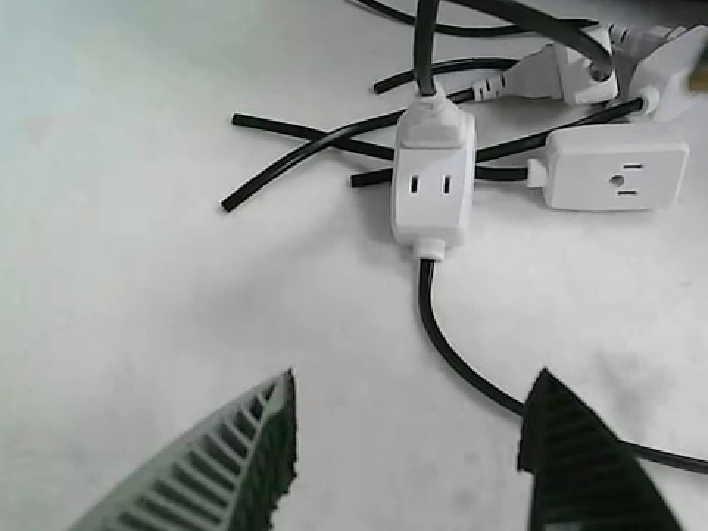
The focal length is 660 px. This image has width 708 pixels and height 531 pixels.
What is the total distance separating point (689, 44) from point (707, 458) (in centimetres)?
16.6

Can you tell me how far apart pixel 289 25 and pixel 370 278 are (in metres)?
0.167

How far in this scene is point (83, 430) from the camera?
0.213 meters

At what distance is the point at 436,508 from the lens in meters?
0.200

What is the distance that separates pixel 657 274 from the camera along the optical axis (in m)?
0.252

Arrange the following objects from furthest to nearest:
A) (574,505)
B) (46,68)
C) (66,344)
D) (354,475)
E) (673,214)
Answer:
(46,68) → (673,214) → (66,344) → (354,475) → (574,505)

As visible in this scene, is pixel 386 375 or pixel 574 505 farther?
pixel 386 375

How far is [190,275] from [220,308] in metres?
0.020

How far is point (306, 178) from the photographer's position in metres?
0.281

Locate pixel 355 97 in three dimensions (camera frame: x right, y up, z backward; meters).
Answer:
(0.001, 0.079, -0.312)

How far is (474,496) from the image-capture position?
202 mm

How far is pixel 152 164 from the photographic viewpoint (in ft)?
0.935

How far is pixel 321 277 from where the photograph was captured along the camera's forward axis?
0.250m

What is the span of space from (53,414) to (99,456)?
0.92 inches

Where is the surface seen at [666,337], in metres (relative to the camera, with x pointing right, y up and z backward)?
(0.108, -0.025, -0.235)

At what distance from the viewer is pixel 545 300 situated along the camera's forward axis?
24.4 centimetres

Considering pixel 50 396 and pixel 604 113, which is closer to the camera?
pixel 50 396

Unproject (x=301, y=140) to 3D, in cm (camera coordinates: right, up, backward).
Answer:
(-2.4, 5.6, -29.4)

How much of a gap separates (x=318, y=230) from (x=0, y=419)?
0.129 metres

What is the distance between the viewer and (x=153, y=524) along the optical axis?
0.288ft

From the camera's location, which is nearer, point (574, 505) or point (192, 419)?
point (574, 505)

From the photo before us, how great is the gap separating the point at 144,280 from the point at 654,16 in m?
0.288

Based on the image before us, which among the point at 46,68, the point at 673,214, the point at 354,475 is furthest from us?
the point at 46,68
